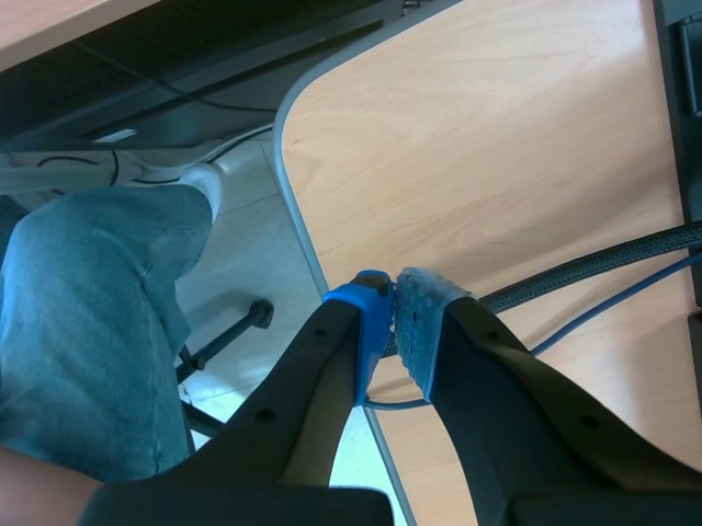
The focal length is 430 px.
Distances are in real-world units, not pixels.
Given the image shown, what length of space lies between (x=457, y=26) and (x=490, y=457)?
0.819 feet

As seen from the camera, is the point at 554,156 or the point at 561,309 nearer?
the point at 554,156

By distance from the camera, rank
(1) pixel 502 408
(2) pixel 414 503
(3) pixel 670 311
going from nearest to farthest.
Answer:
(1) pixel 502 408, (3) pixel 670 311, (2) pixel 414 503

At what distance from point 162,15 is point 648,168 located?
16.45 inches

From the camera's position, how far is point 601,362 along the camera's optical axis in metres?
0.310

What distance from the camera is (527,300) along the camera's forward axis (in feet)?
0.886

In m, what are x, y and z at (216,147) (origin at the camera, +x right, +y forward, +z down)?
(-0.313, 0.976, -0.283)

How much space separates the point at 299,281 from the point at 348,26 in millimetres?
683

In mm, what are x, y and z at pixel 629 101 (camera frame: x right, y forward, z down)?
(167, 260, -104)

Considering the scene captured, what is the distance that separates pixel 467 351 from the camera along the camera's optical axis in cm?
9.1

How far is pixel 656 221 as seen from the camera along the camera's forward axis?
10.98 inches

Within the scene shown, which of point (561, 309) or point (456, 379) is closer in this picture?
point (456, 379)

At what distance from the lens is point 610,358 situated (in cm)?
30.9

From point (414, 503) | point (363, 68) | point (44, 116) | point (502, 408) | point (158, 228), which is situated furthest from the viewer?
point (158, 228)

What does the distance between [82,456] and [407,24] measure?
1.781 ft

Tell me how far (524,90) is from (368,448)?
3.363 ft

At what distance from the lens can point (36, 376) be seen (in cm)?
48.8

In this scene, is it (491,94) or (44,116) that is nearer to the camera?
(491,94)

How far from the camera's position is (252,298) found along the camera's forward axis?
3.564 ft

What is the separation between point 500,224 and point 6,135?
20.63 inches

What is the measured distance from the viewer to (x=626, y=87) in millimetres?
258

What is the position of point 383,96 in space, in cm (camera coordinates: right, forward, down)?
(1.8, 26.5, -10.8)

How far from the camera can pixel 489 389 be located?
8.3 cm
